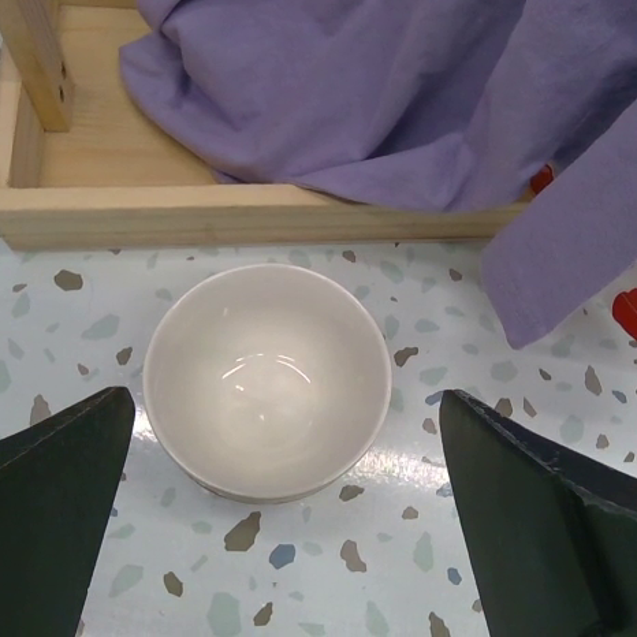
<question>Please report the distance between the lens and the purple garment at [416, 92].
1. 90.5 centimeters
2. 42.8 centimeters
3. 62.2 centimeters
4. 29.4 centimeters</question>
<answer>4</answer>
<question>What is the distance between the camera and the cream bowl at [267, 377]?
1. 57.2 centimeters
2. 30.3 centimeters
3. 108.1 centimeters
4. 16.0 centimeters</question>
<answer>2</answer>
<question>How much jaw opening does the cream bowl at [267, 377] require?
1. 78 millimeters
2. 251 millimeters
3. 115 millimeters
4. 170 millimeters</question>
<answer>3</answer>
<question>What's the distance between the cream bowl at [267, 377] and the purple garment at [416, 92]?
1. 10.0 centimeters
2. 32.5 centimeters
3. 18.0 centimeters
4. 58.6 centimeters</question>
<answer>3</answer>
